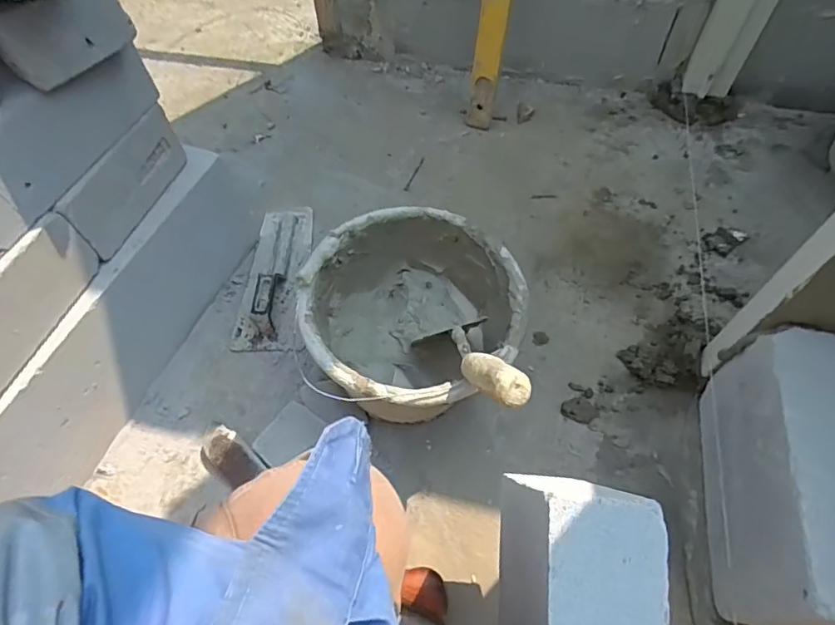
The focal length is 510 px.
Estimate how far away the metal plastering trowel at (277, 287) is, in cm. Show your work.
Endpoints: (291, 208), (258, 350)
Actual size ≈ 24.9 cm
Size in the image = √((291 - 258)² + (350 - 208)²) = 146 px
Distance from the camera = focal length × actual size / size in the image = 510 × 24.9 / 146 = 87.0 cm
